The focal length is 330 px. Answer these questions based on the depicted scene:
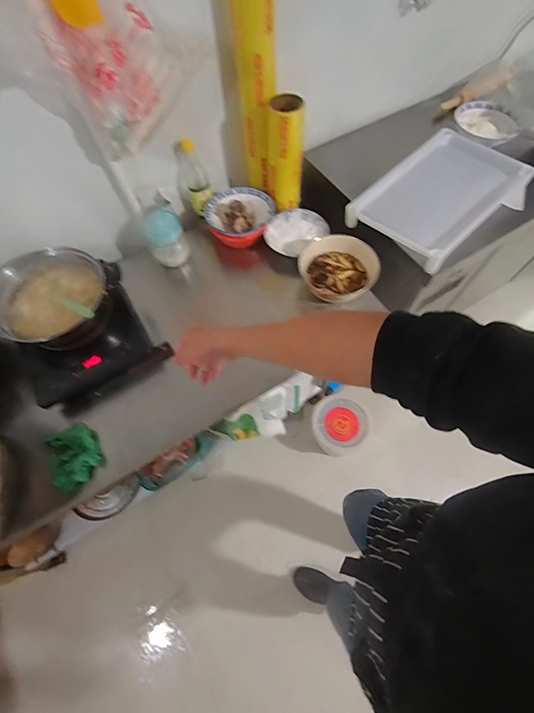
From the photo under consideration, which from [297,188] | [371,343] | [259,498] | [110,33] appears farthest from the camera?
[259,498]

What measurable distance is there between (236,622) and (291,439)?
27.96 inches

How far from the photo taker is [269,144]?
83.0 centimetres

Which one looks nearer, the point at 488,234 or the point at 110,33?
the point at 110,33

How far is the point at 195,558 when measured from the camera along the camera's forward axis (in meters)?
1.29

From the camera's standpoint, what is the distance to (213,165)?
3.059ft

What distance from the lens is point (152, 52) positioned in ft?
2.03

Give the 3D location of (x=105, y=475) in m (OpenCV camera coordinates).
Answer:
(-0.364, 0.268, 0.735)

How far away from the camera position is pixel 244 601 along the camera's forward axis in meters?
1.23

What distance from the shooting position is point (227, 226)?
93.5 cm

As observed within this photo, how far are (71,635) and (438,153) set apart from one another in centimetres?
202.9

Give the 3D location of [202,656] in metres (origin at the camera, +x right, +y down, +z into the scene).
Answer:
(-0.231, 1.076, 1.172)

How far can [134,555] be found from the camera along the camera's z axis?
136.6cm

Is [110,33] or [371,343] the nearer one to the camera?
[371,343]

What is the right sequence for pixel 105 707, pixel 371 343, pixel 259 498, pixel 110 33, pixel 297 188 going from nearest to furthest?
1. pixel 371 343
2. pixel 110 33
3. pixel 297 188
4. pixel 105 707
5. pixel 259 498

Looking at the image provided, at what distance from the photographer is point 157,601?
1232mm

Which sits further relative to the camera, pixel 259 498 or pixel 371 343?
pixel 259 498

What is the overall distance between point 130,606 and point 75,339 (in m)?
1.07

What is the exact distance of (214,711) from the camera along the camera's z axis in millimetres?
1114

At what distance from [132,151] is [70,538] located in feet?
4.58

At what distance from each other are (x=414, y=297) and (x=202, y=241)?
0.74 meters

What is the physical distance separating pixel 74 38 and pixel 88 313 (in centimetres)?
48.2

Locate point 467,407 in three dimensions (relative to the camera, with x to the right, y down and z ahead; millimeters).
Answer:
(166, 42, 271)
